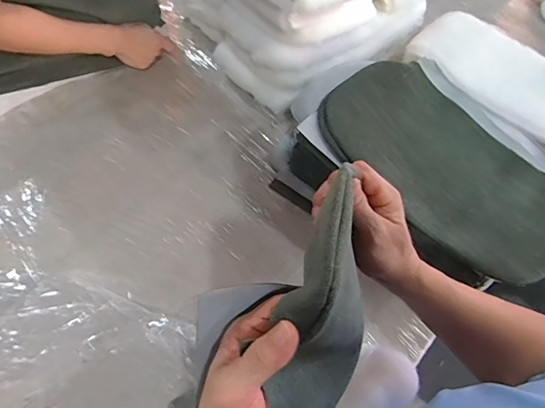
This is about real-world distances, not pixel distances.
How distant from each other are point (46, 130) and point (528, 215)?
3.031 feet

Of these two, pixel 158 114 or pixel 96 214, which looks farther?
pixel 158 114

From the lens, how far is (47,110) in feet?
3.08

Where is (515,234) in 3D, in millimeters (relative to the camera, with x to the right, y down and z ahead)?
(378, 47, 645)

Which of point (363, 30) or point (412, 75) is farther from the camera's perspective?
point (363, 30)

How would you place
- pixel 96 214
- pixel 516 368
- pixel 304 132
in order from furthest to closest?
pixel 96 214 → pixel 304 132 → pixel 516 368

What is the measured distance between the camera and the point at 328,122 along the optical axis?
744 mm

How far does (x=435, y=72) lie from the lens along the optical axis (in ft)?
2.68

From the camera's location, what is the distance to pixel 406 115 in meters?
0.79

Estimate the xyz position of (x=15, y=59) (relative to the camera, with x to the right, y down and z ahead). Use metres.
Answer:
(-0.489, -0.277, 0.845)

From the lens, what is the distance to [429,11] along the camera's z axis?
1100mm

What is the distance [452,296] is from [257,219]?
448mm

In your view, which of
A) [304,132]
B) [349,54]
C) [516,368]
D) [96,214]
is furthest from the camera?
[349,54]

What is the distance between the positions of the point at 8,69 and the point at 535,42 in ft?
4.06

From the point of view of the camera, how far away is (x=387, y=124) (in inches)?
30.47

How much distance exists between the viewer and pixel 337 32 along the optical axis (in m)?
0.83

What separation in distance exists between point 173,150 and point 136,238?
20.3cm

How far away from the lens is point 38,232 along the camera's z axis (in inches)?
31.35

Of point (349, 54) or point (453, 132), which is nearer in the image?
point (453, 132)

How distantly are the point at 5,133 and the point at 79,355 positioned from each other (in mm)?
503

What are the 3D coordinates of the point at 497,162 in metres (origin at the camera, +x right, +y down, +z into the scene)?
(0.399, -0.073, 0.738)

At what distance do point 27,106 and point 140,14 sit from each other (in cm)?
31.4

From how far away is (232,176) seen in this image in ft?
2.84
